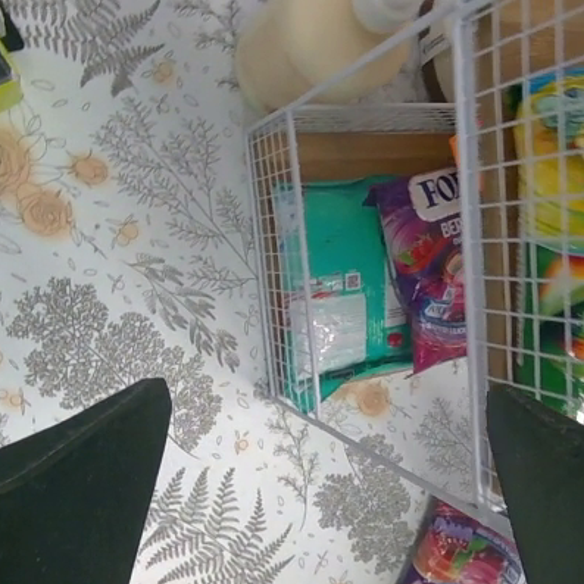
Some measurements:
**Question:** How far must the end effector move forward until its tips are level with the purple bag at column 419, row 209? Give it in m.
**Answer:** 0.24 metres

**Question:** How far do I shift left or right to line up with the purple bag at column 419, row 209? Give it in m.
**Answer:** 0.06 metres right

